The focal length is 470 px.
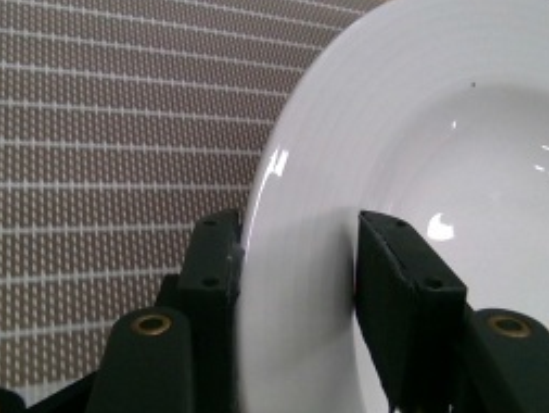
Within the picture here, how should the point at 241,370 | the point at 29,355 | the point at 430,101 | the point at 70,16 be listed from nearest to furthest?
1. the point at 241,370
2. the point at 29,355
3. the point at 430,101
4. the point at 70,16

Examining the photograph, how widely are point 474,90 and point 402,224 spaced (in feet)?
0.225

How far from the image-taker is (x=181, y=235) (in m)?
0.135

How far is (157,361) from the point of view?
6.1 centimetres

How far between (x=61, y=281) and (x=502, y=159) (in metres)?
0.145

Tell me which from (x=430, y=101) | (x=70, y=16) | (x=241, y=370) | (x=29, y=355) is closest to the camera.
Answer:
(x=241, y=370)

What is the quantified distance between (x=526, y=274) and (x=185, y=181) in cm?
11.9

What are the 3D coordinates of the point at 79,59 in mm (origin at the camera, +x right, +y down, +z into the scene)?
(-61, -45, 145)

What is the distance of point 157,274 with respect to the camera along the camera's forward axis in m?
0.127

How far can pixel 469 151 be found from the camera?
15.7 centimetres

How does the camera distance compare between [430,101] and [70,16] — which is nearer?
[430,101]

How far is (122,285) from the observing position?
122mm

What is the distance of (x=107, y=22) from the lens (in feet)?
0.514

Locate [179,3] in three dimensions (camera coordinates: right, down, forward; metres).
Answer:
(-0.035, -0.074, 0.174)

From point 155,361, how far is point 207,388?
20 millimetres

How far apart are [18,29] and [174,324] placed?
0.119 m

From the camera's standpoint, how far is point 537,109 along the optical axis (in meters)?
0.162

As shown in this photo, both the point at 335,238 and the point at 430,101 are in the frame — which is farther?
the point at 430,101

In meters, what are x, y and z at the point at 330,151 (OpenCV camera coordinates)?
(0.012, -0.012, 0.102)

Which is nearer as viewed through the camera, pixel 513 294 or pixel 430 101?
pixel 430 101

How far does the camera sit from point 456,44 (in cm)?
13.7

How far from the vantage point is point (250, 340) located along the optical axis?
84mm

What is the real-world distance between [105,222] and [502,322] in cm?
9.9
